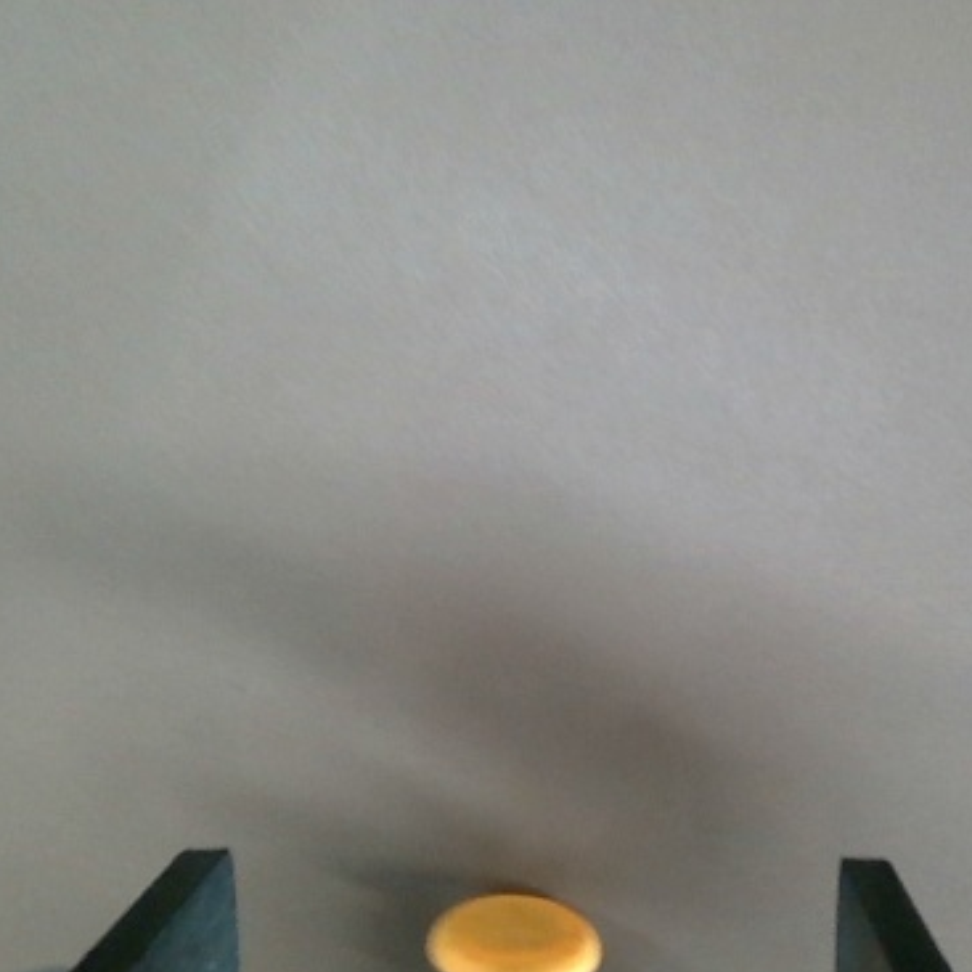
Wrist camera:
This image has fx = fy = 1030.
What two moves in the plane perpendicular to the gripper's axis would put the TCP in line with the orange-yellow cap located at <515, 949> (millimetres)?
left: 11 millimetres, then down: 50 millimetres
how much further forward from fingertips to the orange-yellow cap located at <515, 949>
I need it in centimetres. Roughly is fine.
roughly 7 centimetres
